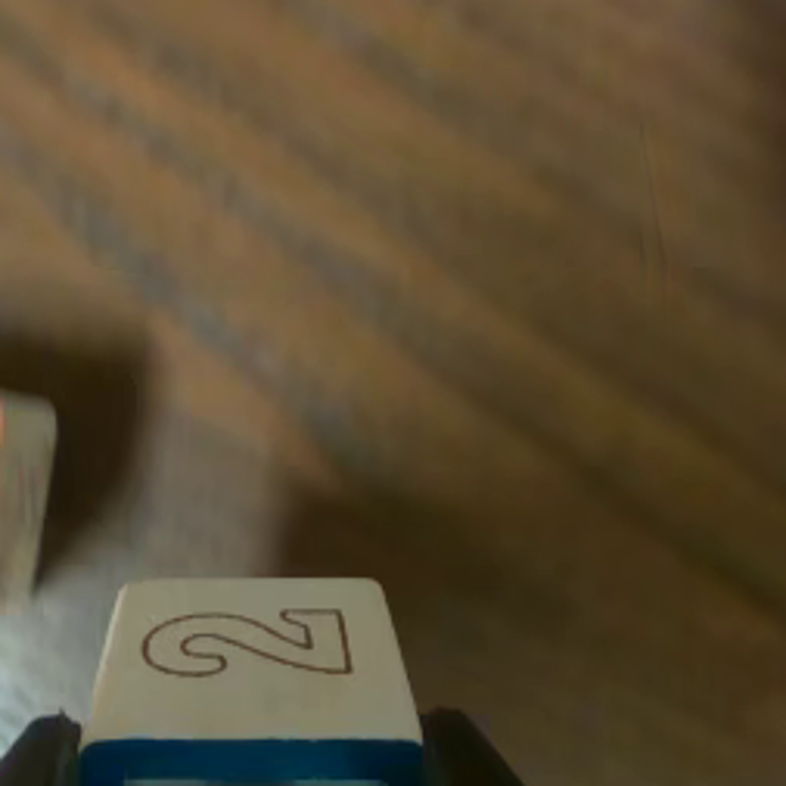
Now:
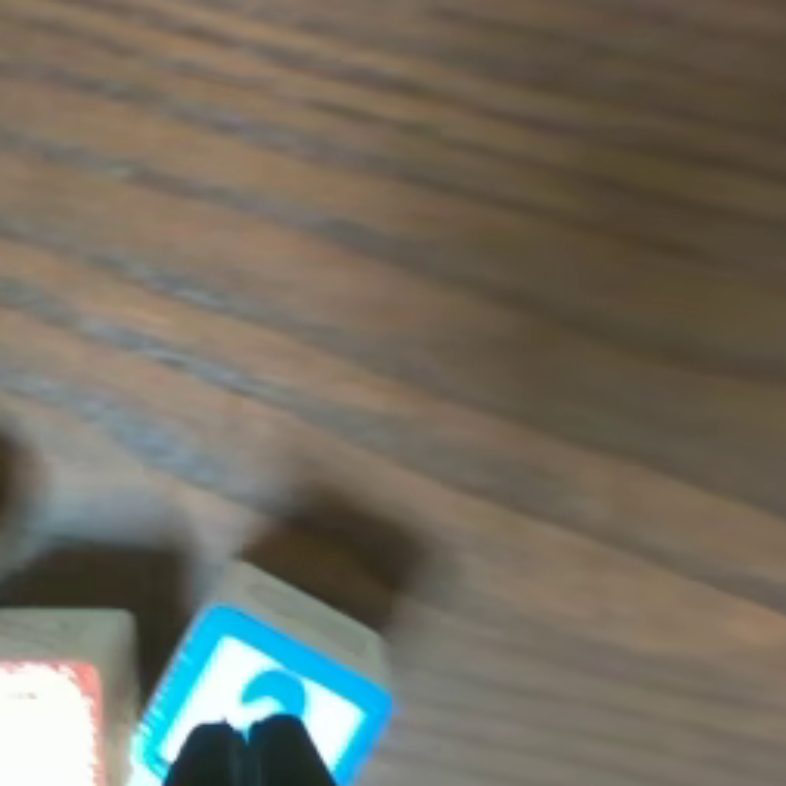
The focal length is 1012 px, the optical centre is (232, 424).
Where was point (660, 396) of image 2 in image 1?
[685, 329]
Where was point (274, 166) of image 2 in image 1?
out of view
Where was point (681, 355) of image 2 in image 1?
[719, 291]
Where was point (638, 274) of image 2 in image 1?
[692, 189]
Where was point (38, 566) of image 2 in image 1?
out of view
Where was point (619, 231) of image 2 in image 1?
[683, 137]
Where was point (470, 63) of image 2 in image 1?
out of view
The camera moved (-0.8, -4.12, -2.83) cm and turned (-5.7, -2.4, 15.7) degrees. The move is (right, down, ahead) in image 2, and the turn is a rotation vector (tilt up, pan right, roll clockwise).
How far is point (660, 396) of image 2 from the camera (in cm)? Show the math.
In image 1: (685, 329)
Lens distortion: small
Corrected for the turn = (685, 329) rotated by (5.7, 2.4, -15.7) degrees = (688, 94)
Shift in y = 94 − 396 = -302 px
Pixels from centre = 94 − 424 = -330 px
Depth = (focal length × move down − pixels from centre × move ahead) / shift = (1012 × (-4.12) − (-330) × (-2.83)) / (-302) = (-4169.44 − 933.9) / (-302) = -5103.34 / (-302) = 16.9 cm
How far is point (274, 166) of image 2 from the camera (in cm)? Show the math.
In image 1: out of view, so can't triangulate
Depth ≈ 17.1 cm
